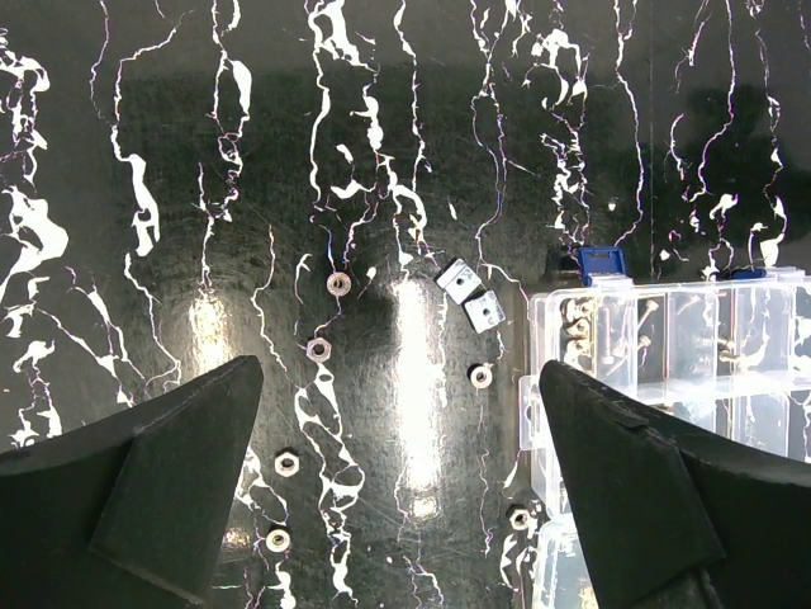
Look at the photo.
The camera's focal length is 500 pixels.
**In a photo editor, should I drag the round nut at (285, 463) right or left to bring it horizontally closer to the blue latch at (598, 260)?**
right

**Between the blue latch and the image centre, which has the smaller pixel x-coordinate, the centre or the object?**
the centre

